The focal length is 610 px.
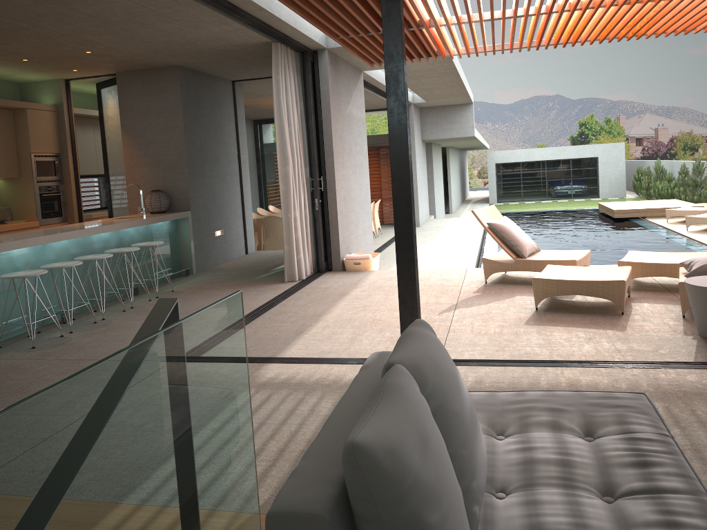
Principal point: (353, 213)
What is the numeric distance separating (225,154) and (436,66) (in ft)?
12.4

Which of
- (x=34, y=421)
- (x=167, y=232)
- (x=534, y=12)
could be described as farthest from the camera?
(x=167, y=232)

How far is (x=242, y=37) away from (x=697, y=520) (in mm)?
6574

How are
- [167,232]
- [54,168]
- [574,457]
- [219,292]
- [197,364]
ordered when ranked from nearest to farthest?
1. [197,364]
2. [574,457]
3. [219,292]
4. [167,232]
5. [54,168]

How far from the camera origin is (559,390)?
2.50 m

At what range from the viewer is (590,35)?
7834 mm

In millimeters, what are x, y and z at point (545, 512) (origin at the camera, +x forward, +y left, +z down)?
(1635, -514, 801)

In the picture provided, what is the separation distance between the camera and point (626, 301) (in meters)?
5.57

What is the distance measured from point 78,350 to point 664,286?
552cm

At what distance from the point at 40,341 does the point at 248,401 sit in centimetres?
423

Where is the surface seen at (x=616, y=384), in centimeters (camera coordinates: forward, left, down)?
(357, -154, 100)

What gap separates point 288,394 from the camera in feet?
12.3

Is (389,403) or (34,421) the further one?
(389,403)

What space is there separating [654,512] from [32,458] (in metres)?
1.50

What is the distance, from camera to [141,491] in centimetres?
143

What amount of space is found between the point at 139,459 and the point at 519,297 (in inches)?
199

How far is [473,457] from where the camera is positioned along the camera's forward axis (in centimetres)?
163

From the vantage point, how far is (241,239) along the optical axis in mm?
10318

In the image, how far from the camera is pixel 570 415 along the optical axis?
88.0 inches

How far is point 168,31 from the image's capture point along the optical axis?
6.55 metres

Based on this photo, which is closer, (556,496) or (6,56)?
(556,496)

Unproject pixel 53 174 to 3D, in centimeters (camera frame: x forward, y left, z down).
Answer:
(893, 439, -57)

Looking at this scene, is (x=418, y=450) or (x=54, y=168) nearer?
(x=418, y=450)
